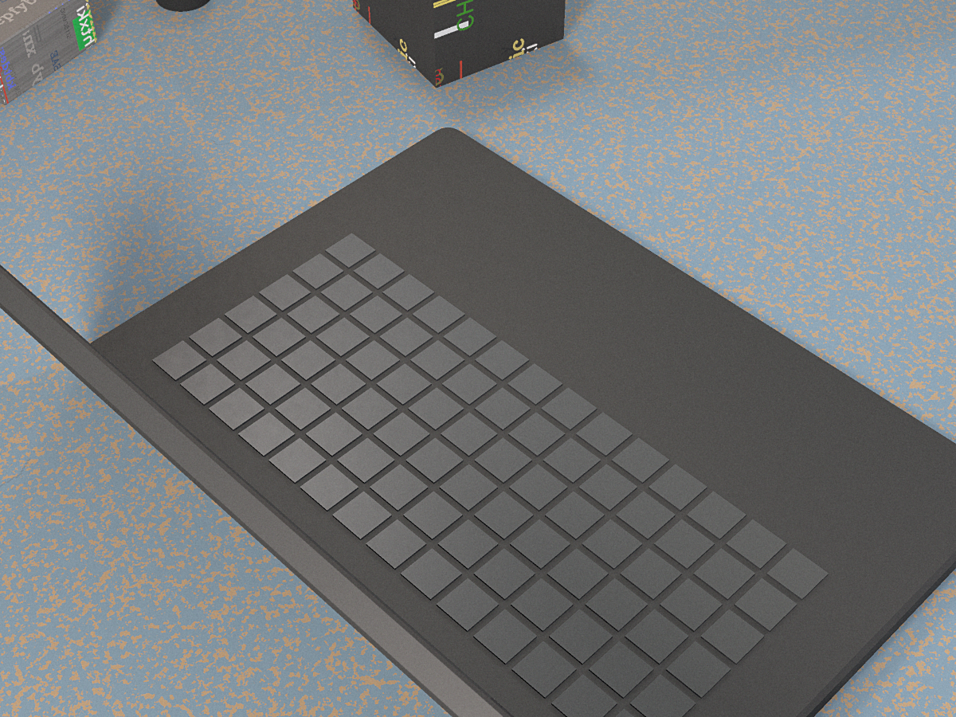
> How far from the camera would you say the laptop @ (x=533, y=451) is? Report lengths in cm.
The distance from the camera to the laptop @ (x=533, y=451) is 59.2 cm.
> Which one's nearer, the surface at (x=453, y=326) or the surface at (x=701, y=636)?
Between the surface at (x=453, y=326) and the surface at (x=701, y=636), the lens is nearest to the surface at (x=701, y=636).
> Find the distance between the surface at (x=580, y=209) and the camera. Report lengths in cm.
The depth of the surface at (x=580, y=209) is 69.2 cm.
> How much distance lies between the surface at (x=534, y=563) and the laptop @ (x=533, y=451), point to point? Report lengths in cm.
As the crow flies, the surface at (x=534, y=563) to the laptop @ (x=533, y=451) is 5.3 cm.
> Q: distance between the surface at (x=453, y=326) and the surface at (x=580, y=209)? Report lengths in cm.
Going straight from the surface at (x=453, y=326) to the surface at (x=580, y=209) covers 9.4 cm.
